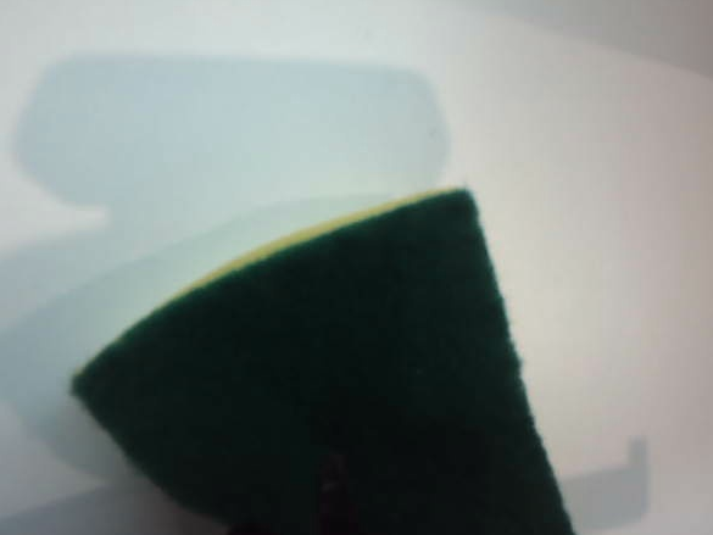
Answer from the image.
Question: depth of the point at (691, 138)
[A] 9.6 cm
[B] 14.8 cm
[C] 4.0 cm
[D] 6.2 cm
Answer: B

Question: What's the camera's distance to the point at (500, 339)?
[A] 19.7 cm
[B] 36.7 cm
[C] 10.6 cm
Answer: C

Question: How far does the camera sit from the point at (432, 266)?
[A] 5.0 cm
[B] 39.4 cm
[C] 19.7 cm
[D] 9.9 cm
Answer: D

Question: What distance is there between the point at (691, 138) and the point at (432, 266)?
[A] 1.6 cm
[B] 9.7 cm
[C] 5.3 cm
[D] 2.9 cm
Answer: B

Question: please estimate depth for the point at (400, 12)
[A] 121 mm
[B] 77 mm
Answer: A

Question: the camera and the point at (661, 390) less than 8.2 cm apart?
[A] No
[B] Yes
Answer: A

